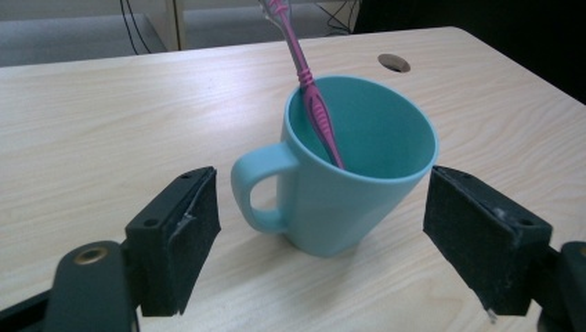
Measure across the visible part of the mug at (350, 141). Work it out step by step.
True span: about 12.1 cm
Endpoints: (270, 231), (395, 93)
Span in pixels = sqrt((395 - 270)^2 + (231 - 93)^2) = 186 px
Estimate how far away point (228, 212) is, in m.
0.227
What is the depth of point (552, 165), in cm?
34.2
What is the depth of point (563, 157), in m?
0.356
